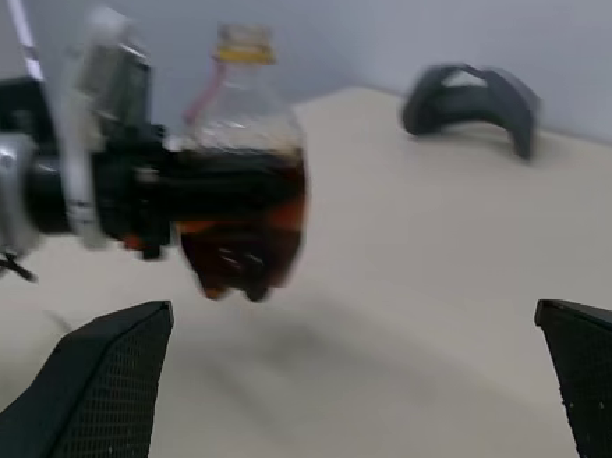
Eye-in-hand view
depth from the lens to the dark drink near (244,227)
290mm
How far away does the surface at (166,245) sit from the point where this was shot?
291mm
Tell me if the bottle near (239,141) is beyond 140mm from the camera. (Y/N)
Y
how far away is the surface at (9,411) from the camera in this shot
62mm
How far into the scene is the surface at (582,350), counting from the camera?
87mm
